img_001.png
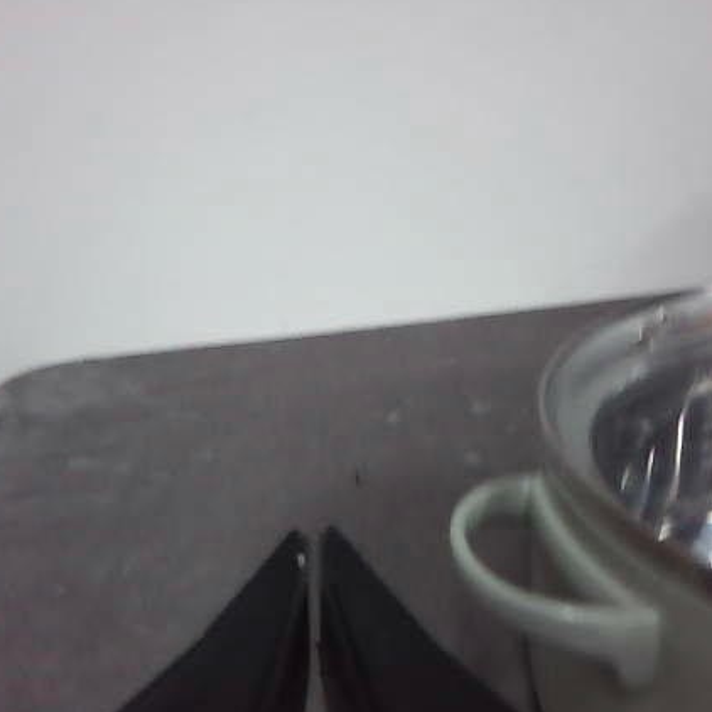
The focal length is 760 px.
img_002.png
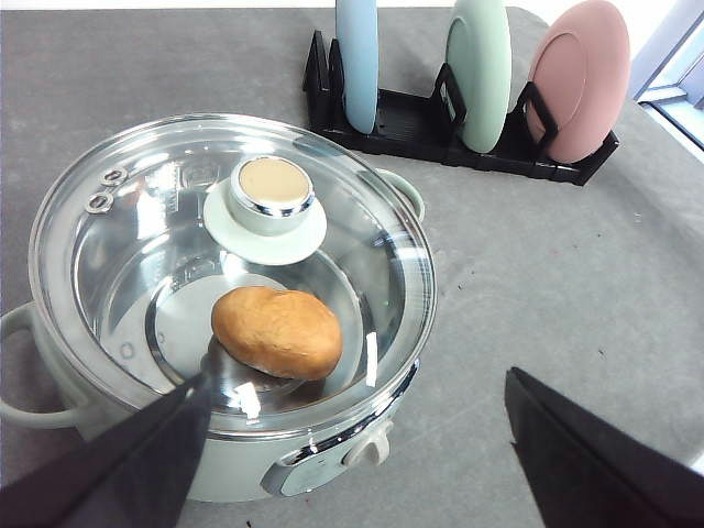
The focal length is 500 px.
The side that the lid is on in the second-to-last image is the right.
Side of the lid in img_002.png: left.
